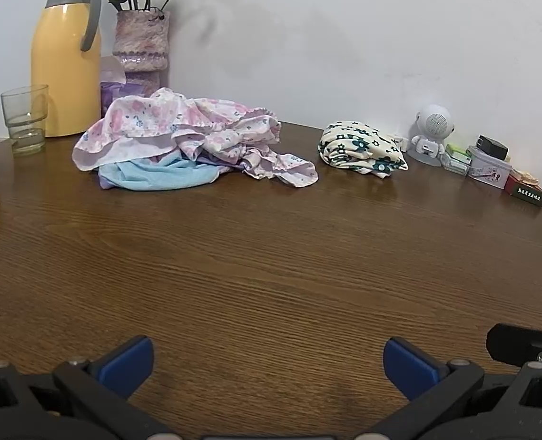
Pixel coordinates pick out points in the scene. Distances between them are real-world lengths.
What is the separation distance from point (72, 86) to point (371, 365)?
620 mm

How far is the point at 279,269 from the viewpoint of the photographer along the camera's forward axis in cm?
31.1

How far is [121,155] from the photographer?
1.420ft

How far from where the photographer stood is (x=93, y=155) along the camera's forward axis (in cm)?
41.5

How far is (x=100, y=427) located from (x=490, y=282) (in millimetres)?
411

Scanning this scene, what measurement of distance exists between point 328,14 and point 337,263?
24.46 inches

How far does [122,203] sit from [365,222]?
0.939ft

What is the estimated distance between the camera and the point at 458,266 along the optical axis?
364mm

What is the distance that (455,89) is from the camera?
0.701 m

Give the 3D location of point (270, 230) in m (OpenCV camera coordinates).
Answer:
(-0.001, 0.011, 0.368)

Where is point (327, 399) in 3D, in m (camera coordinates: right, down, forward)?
(0.036, 0.112, 0.200)

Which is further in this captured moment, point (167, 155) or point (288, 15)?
point (288, 15)

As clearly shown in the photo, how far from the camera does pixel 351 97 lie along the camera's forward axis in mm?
765

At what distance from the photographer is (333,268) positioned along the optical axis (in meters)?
0.324

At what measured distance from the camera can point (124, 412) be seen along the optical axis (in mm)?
65

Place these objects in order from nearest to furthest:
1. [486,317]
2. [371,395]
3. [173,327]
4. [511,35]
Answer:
[371,395] < [173,327] < [486,317] < [511,35]

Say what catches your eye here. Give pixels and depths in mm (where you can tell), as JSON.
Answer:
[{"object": "glass", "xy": [24, 118]}, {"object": "vase", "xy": [141, 40], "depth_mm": 672}, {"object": "folded cloth", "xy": [359, 147], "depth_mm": 545}, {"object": "worktop", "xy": [270, 273], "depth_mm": 304}]

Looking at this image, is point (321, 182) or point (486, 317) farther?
point (321, 182)
